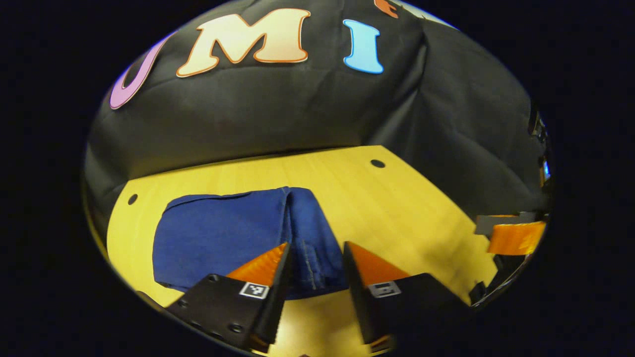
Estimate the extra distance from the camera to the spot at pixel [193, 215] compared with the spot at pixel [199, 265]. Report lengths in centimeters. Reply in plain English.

I'd say 8.1 cm.

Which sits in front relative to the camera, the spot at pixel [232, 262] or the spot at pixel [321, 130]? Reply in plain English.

The nearer one is the spot at pixel [232, 262].

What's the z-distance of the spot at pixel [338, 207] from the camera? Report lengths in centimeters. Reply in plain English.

Roughly 32.8 cm from the viewpoint.

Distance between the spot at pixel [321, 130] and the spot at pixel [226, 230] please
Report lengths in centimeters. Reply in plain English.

My estimate is 39.3 cm.

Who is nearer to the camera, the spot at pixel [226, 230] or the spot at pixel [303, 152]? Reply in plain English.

The spot at pixel [226, 230] sits closer.

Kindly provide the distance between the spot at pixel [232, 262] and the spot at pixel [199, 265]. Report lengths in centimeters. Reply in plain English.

Looks like 6.8 cm.

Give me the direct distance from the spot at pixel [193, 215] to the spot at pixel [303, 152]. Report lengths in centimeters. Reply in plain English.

Close to 38.2 cm.

